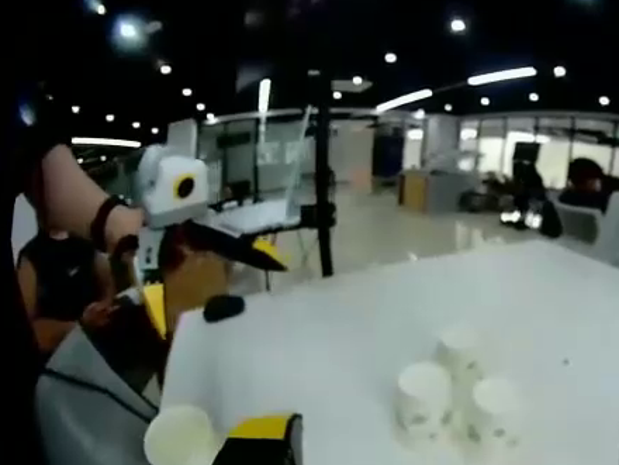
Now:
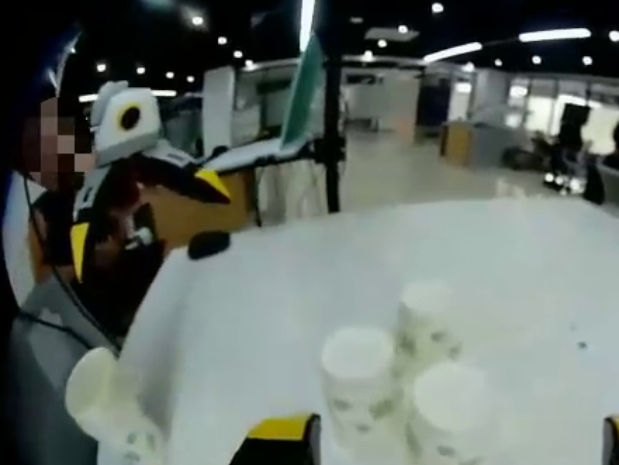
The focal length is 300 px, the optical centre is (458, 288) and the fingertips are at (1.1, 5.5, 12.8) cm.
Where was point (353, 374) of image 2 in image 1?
[427, 393]
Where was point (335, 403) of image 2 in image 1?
[414, 418]
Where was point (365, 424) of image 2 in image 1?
[435, 433]
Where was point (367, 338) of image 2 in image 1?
[430, 368]
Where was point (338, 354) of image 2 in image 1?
[412, 379]
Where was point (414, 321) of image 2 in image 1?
[450, 357]
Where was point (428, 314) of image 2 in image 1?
[461, 350]
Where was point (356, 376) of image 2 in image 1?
[430, 395]
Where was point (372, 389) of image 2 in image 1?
[442, 403]
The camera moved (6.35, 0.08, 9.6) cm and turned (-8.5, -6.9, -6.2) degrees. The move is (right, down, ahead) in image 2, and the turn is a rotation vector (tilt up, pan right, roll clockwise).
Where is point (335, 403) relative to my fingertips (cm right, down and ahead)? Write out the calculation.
Match in image 1: (414, 418)
Lens distortion: too large to triangulate
Depth by eye ≈ 17.9 cm
Right of the camera ≈ -8.3 cm
Down from the camera ≈ 7.7 cm
From the fingertips = (right, down, depth) - fingertips = (-8.3, 7.7, 17.9) - (1.1, 5.5, 12.8) = (-9.4, 2.2, 5.1) cm
Between the fingers? no
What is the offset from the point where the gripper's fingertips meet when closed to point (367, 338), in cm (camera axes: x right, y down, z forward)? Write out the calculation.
Match in image 1: (430, 368)
Lens distortion: small
With the camera's turn undone = (430, 368) rotated by (8.5, 6.9, 6.2) degrees = (461, 320)
Disparity in x = 461 - 367 = 94 px
Pixels from centre = 461 - 458 = 3 px
Depth = (focal length · move right - pixels from centre · move ahead) / disparity = (300 · 6.35 - 3 · 9.6) / 94 = (1905 - 28.8) / 94 = 1876.2 / 94 = 20.0 cm
Right of the camera ≈ -6.3 cm
Down from the camera ≈ 3.5 cm
From the fingertips = (right, down, depth) - fingertips = (-6.3, 3.5, 20.0) - (1.1, 5.5, 12.8) = (-7.4, -2.0, 7.2) cm
Between the fingers? no
